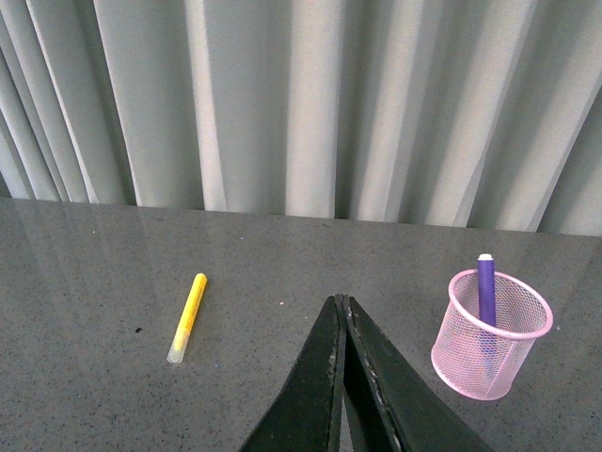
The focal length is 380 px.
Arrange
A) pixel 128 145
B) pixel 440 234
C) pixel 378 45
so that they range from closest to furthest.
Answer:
pixel 378 45, pixel 128 145, pixel 440 234

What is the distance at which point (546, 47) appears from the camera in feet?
1.736

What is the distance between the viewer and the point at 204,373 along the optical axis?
37.5cm

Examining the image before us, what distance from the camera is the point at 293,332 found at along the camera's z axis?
426mm

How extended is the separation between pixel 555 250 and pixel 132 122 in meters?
0.705

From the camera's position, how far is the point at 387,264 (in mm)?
555

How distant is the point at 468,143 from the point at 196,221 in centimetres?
45.8

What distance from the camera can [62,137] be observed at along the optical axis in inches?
23.20

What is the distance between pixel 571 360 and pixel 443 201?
1.020 ft

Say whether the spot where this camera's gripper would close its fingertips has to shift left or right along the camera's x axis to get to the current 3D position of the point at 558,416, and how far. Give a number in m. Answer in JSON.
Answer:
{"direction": "right", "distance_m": 0.235}

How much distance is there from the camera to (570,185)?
635mm

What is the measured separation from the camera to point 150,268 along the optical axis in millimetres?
518

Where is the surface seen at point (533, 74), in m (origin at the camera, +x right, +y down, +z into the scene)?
(0.346, -0.233, 0.552)

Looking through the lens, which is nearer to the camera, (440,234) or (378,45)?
(378,45)

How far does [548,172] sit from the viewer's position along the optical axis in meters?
0.589

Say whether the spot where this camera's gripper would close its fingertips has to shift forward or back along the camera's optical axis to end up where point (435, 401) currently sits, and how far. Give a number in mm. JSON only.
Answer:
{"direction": "back", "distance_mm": 38}

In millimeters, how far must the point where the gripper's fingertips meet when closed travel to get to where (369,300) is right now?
393

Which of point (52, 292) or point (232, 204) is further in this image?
point (232, 204)

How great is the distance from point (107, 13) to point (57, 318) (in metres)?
0.389

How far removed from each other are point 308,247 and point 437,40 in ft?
1.151

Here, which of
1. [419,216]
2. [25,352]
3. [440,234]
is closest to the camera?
[25,352]

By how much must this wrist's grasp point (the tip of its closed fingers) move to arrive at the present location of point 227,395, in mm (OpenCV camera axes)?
(-79, 134, 253)

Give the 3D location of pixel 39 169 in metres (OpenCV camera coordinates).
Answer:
(-0.442, -0.104, 0.630)

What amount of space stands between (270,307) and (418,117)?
1.198 ft

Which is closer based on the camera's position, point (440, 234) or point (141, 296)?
point (141, 296)

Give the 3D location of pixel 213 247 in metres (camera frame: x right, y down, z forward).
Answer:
(-0.133, 0.023, 0.571)

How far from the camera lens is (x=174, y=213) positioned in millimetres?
655
